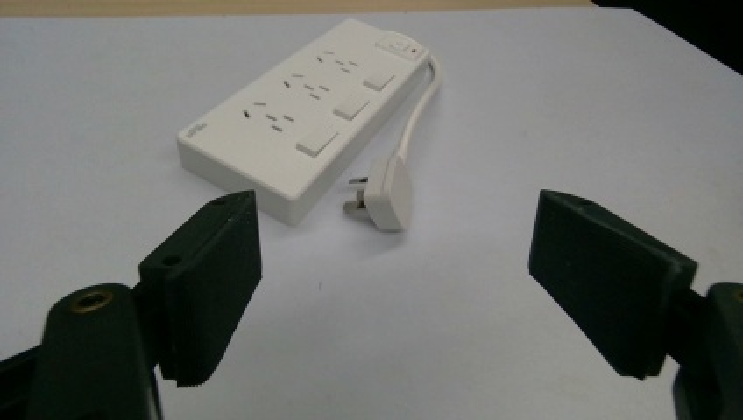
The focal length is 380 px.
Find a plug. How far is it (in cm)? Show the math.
Pixel: (382, 203)
Edge pixels: (377, 160), (377, 226)
Span in pixels = 226 - 160 = 66 px
True span ≈ 3.9 cm
Distance = focal length * true span / span in pixels = 380 * 3.9 / 66 = 22.5 cm
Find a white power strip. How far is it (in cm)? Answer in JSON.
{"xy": [274, 144], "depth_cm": 23.1}
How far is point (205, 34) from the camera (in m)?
0.342
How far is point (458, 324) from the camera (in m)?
0.200
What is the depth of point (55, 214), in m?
0.204
